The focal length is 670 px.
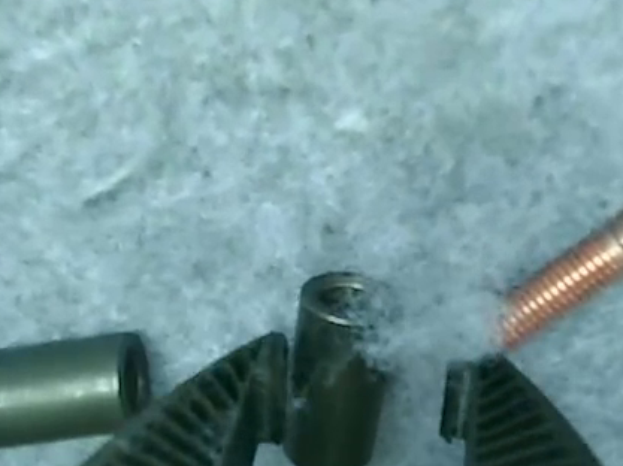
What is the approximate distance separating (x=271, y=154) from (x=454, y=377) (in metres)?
0.05

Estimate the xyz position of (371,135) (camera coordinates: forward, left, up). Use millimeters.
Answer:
(111, -10, 16)

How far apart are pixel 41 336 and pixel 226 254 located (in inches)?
1.54

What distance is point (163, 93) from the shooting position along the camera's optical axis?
108mm

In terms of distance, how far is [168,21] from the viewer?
0.10 meters

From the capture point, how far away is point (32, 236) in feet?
0.39

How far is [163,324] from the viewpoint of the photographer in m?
0.13

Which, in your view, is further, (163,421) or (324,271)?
(324,271)

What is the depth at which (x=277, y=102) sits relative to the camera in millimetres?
109

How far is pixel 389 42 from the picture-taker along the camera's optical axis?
0.343 feet

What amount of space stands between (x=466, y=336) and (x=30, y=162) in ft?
0.27

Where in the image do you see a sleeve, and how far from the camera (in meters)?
[333,365], 0.110 meters

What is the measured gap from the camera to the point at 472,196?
0.12m

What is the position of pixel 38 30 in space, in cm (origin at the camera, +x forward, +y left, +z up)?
(10.4, 4.1, 3.1)

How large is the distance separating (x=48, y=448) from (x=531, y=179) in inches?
4.27

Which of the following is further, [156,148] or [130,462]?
[156,148]

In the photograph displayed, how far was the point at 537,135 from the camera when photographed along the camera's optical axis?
0.364 feet
